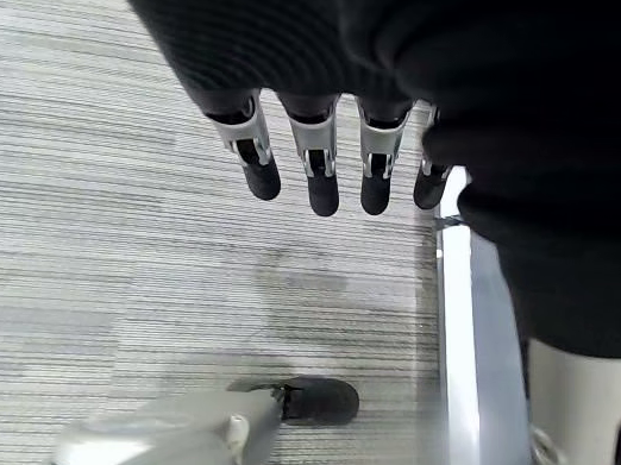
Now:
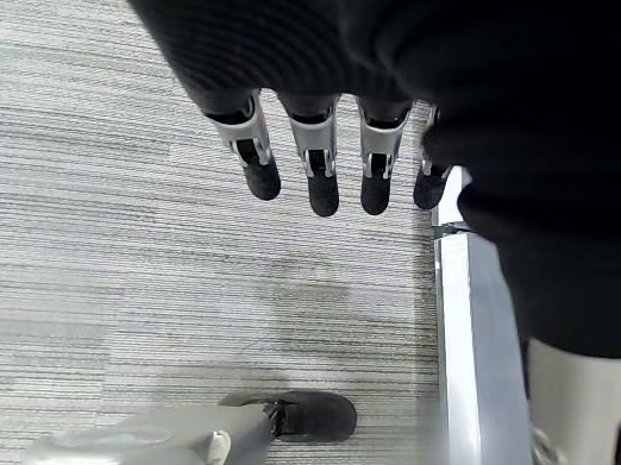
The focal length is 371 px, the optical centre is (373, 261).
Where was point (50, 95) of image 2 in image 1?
[55, 83]
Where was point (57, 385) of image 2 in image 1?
[68, 372]
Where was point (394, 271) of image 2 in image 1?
[396, 262]
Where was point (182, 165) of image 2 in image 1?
[188, 155]
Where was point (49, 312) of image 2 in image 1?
[59, 299]
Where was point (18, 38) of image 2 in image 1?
[21, 25]
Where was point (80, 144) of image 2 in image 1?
[86, 133]
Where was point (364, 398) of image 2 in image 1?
[366, 384]
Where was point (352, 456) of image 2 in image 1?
[354, 438]
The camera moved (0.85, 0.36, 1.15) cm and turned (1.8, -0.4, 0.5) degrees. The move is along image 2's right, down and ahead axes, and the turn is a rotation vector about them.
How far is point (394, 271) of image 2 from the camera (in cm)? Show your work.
Same point in image 1: (396, 262)
Lens distortion: small
Corrected for the turn = (396, 262) rotated by (-1.8, 0.4, -0.5) degrees = (399, 273)
Disparity in x = 399 - 394 = 5 px, too small to triangulate
Depth by eye ≈ 56.0 cm
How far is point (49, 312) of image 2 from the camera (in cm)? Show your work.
Same point in image 1: (59, 299)
Lens distortion: small
Corrected for the turn = (59, 299) rotated by (-1.8, 0.4, -0.5) degrees = (63, 313)
Disparity in x = 63 - 49 = 14 px
Pixels from centre = 63 - 373 = -310 px
Depth = (focal length × move right - pixels from centre × move ahead) / disparity = (371 × 0.85 - (-310) × 1.15) / 14 = (315.35 - (-356.5)) / 14 = 671.85 / 14 = 48.0 cm
